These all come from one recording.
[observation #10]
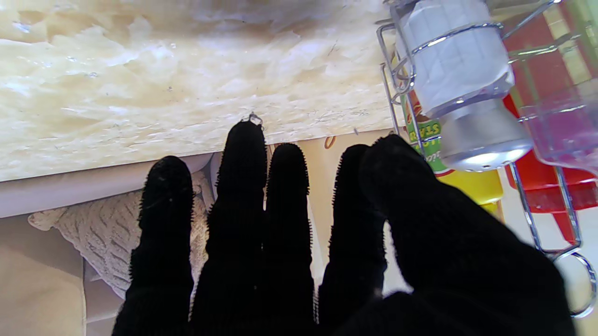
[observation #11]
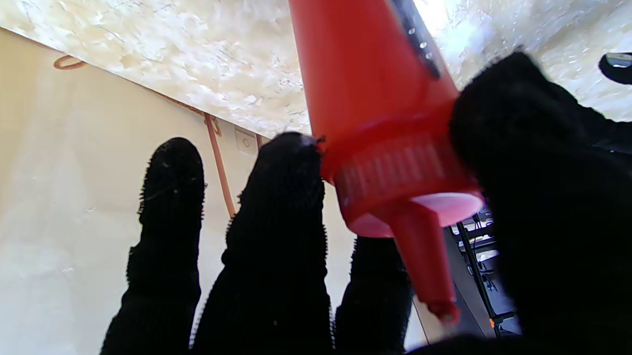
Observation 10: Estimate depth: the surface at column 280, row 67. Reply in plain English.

18.8 centimeters, roughly.

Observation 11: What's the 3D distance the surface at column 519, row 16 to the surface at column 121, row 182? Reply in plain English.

About 42.6 centimeters apart.

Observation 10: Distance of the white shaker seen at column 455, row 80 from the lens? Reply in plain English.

About 12.0 centimeters.

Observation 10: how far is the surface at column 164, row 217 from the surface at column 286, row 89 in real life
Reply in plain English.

About 16.6 centimeters.

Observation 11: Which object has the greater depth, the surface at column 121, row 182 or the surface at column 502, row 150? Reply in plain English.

The surface at column 121, row 182 is farther.

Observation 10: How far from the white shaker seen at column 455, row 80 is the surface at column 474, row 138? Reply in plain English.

They're about 2.9 centimeters apart.

